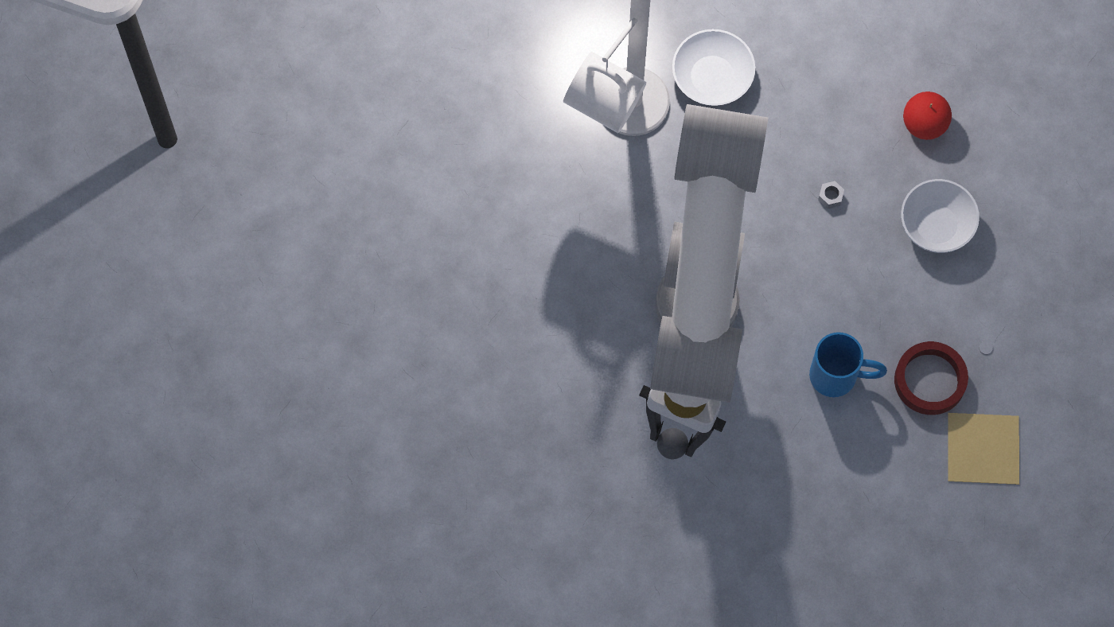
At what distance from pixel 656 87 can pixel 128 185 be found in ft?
2.502

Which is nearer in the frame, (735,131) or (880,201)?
(735,131)

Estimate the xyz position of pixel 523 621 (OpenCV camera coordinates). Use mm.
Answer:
(-44, 414, 3673)

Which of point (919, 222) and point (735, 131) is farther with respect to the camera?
point (919, 222)

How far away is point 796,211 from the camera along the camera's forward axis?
3.864 m

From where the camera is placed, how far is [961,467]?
3741 millimetres

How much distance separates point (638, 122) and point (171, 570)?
2.978ft

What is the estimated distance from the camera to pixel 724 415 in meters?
3.767

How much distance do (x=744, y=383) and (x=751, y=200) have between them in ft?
0.886

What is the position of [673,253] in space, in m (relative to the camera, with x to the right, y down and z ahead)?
(0.153, -0.079, 3.596)

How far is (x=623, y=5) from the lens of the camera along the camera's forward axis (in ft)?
13.009

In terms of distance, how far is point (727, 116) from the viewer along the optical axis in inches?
123.21

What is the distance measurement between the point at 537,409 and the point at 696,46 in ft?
1.917

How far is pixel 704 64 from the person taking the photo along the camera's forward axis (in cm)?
393.1

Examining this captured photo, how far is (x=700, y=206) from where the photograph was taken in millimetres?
3141

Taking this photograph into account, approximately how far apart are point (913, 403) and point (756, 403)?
215 millimetres

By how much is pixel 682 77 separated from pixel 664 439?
67.8cm

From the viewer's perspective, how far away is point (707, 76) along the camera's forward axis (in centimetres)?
392.5

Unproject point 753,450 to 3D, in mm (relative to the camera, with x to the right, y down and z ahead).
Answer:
(270, 188, 3751)

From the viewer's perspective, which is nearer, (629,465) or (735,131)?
(735,131)

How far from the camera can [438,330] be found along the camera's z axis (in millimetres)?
3805
